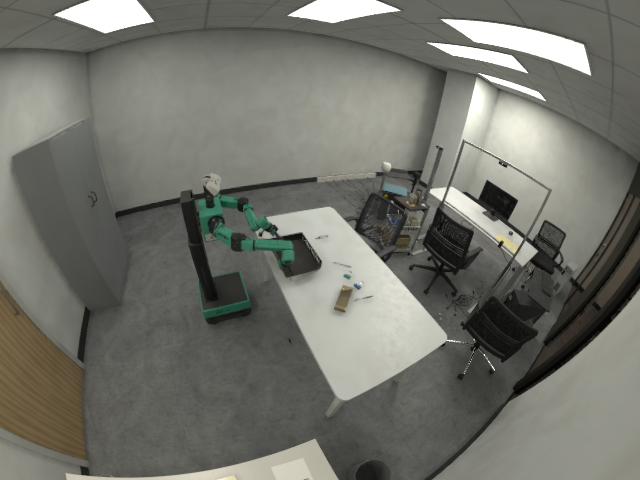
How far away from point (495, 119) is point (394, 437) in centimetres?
571.9

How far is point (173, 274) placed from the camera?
2.414 m

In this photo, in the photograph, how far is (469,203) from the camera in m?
3.004

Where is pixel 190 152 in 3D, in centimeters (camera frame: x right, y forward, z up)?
(-196.8, 321.4, 133.0)

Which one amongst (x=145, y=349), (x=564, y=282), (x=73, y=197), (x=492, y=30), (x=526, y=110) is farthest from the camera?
(x=526, y=110)

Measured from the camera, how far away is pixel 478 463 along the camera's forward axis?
2.626 feet

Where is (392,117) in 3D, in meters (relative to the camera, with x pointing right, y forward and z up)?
(1.471, 4.414, 2.486)

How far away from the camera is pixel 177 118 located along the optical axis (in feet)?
9.222

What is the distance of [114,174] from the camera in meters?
2.742

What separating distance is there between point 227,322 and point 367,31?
147.97 inches

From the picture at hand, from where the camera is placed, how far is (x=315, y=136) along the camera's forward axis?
13.174 feet

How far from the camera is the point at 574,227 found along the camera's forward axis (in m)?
2.795

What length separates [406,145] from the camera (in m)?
5.026

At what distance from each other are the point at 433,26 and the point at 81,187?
3.521 metres

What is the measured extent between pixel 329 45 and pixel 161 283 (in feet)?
13.491

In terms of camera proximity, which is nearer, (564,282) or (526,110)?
(564,282)

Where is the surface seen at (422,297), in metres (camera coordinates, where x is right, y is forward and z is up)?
(1.153, 2.548, -0.647)

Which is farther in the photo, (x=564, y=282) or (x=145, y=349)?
(x=564, y=282)

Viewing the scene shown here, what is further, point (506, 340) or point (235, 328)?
point (235, 328)

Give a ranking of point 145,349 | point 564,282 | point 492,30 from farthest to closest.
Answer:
point 564,282 → point 145,349 → point 492,30

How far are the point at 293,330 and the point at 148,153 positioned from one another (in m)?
3.221

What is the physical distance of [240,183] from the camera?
3934 millimetres

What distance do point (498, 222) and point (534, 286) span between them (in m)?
1.186
